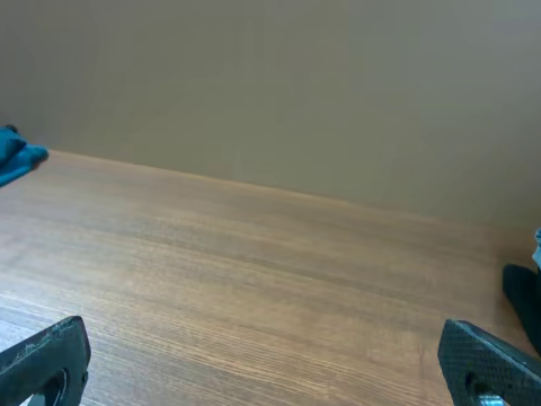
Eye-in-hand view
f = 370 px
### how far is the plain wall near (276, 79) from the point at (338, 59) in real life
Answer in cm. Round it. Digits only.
10

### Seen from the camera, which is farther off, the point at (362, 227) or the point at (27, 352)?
point at (362, 227)

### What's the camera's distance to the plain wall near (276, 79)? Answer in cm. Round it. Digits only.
56

